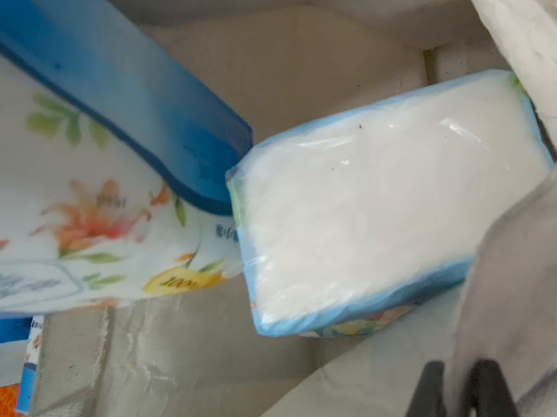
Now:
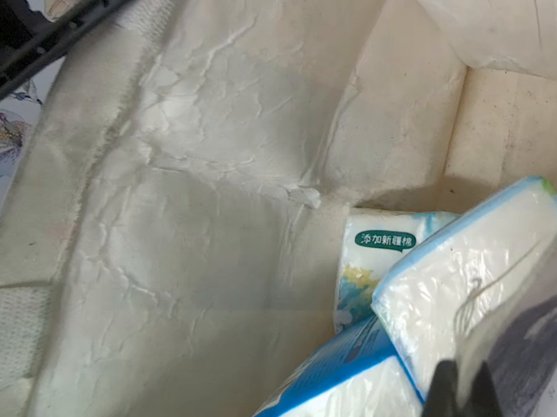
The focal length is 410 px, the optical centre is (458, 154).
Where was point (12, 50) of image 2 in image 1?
moved
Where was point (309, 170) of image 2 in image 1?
hidden
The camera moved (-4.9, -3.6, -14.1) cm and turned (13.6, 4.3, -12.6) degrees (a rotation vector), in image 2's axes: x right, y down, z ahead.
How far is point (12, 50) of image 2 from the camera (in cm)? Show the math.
Same point in image 1: it moved, so can't triangulate
Depth by eye ≈ 16.2 cm
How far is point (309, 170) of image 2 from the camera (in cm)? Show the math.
Same point in image 1: hidden, so can't triangulate
Depth by eye ≈ 27.1 cm
